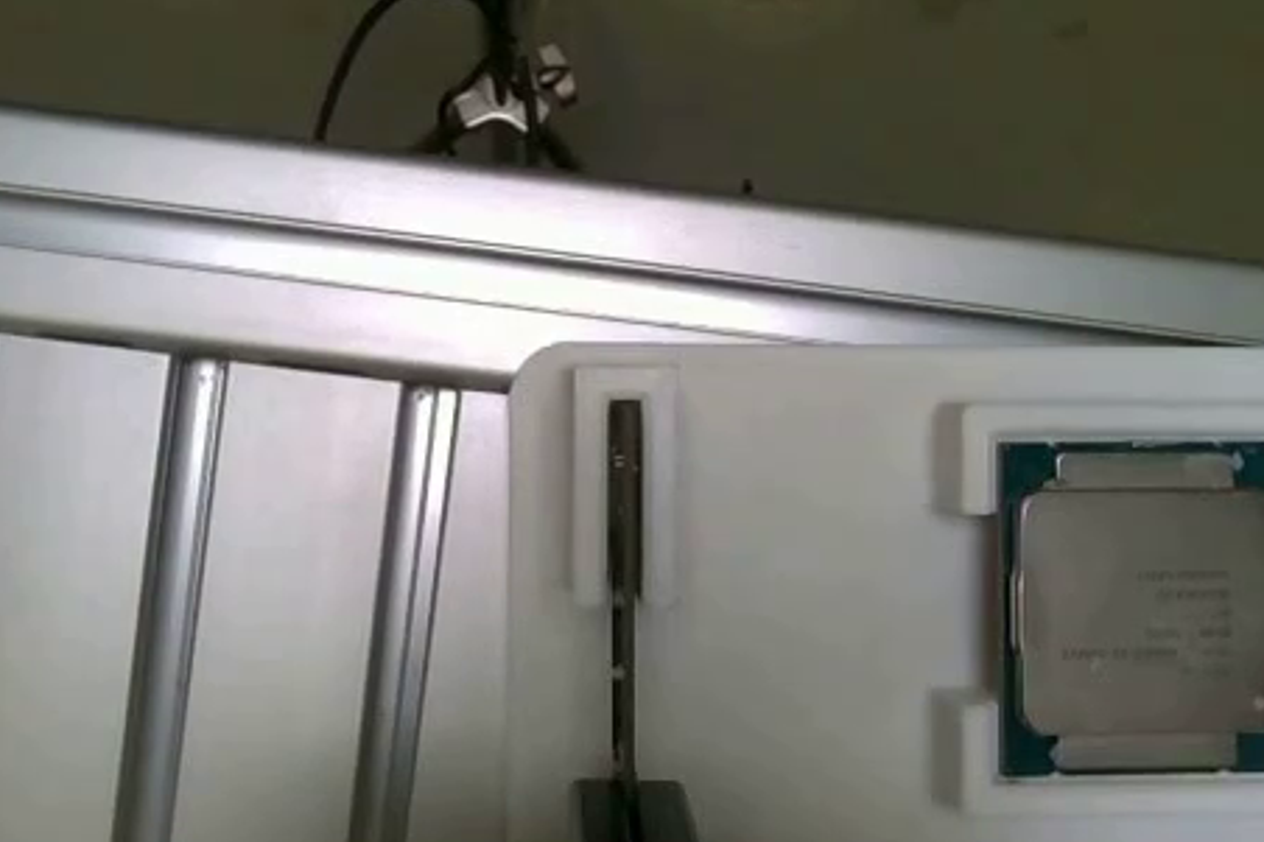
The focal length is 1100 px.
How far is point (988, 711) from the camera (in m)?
0.170
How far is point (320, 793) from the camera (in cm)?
18.6
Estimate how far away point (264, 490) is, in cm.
18.7
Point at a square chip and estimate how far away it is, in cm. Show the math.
Pixel: (1145, 546)
Edges: (1143, 446), (1143, 770)
Apparent size = 770 - 446 = 324 px
Physical size ≈ 5.0 cm
Depth = focal length × physical size / apparent size = 1100 × 5.0 / 324 = 17.0 cm
